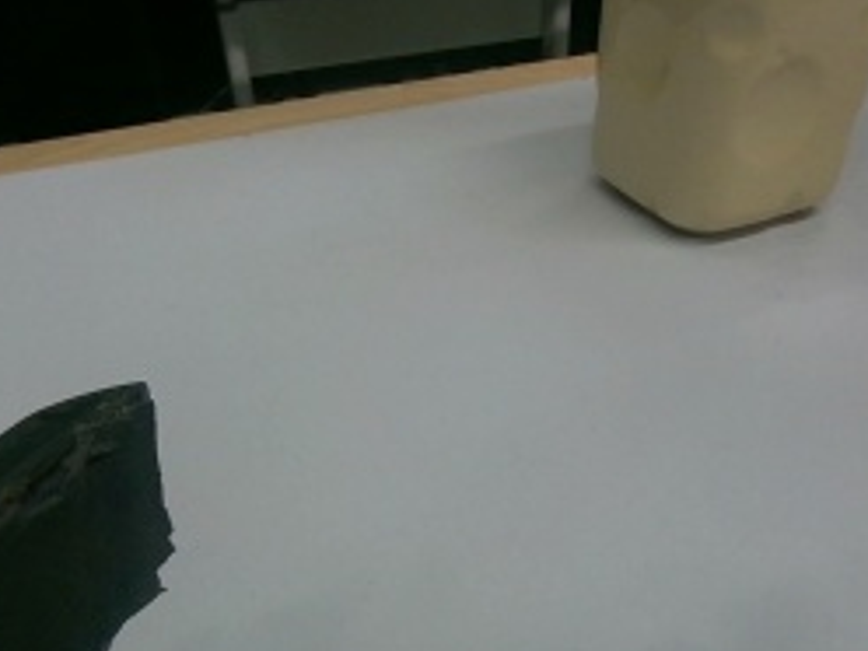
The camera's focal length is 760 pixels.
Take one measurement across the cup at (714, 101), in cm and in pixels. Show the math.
True size ≈ 9.8 cm
Opposite edges: (596, 101), (862, 101)
Size in the image = 862 − 596 = 266 px
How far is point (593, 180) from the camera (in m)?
0.342
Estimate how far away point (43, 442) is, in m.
0.072
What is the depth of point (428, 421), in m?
0.221
